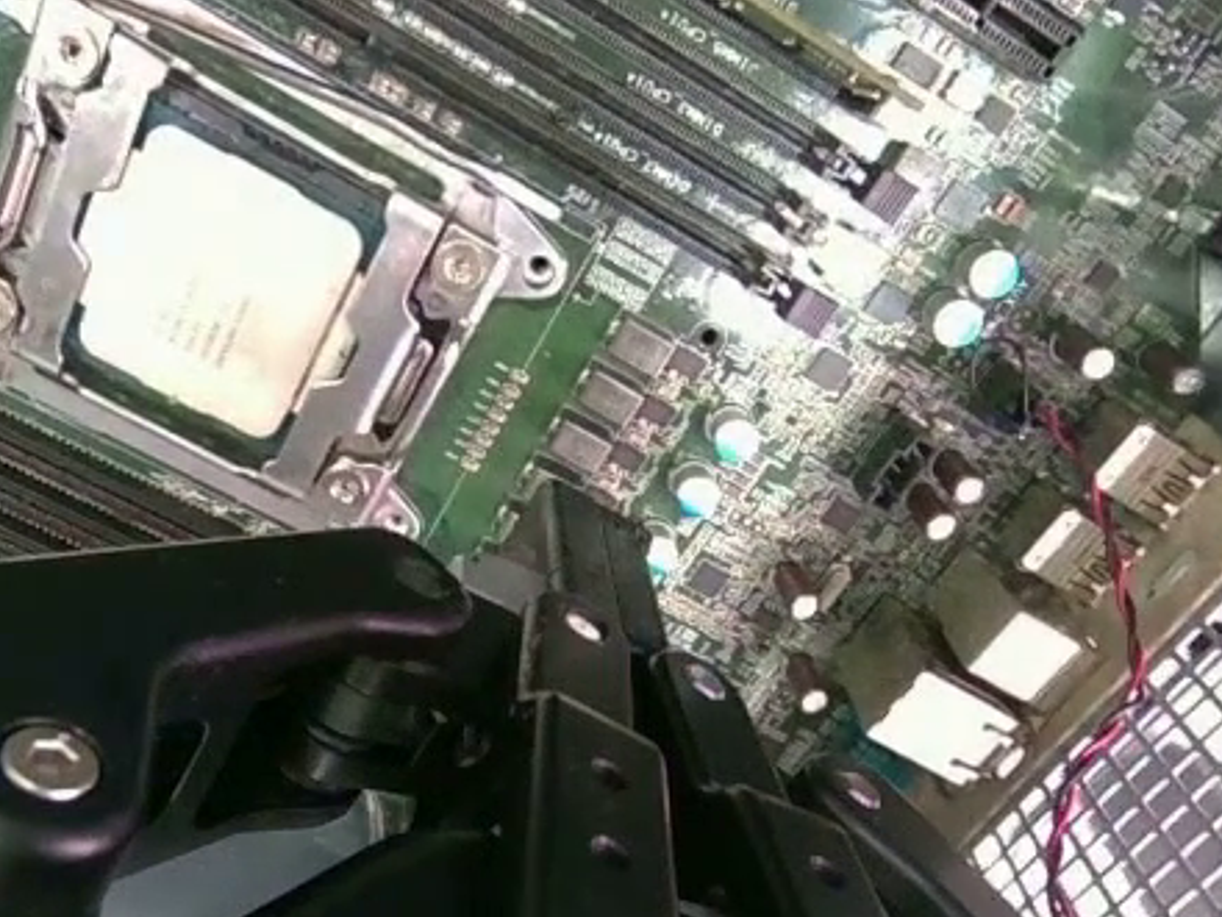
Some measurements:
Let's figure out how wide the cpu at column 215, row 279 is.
4.4 cm
